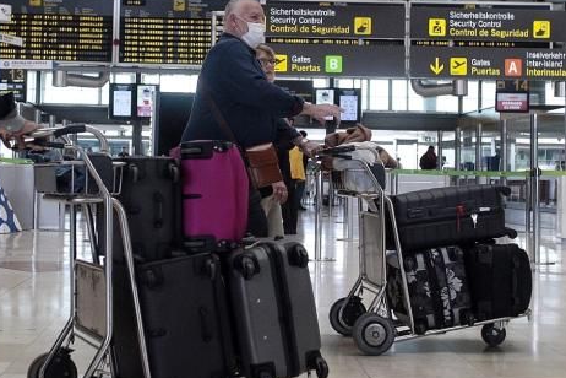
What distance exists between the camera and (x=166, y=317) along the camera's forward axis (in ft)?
11.8

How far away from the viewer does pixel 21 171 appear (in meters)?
16.6

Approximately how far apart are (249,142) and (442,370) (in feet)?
4.49

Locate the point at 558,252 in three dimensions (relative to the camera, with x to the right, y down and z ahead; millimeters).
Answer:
(3358, 762, 13133)

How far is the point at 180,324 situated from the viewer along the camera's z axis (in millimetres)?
3617

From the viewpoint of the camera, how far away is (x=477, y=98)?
3083 cm

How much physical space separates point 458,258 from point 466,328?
493mm

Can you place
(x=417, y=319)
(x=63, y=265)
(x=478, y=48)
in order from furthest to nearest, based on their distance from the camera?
(x=478, y=48) > (x=63, y=265) > (x=417, y=319)

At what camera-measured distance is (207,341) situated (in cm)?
366

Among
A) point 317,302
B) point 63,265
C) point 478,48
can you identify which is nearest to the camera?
point 317,302

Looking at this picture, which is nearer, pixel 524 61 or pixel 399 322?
pixel 399 322

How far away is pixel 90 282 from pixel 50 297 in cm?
353

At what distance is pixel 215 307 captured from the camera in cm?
368

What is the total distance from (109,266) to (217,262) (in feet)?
1.27

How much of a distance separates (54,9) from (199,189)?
1187 centimetres

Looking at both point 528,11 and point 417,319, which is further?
point 528,11

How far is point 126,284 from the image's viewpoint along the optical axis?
12.1 feet

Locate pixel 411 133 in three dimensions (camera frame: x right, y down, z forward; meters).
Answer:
(4.00, -1.75, 33.19)

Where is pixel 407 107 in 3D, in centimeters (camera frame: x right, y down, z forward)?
(385, -253, 3284)

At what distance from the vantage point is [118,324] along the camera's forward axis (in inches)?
149

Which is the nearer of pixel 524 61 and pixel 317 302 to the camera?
pixel 317 302

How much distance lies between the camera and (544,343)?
18.9 feet

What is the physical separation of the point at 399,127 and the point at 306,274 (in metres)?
28.3
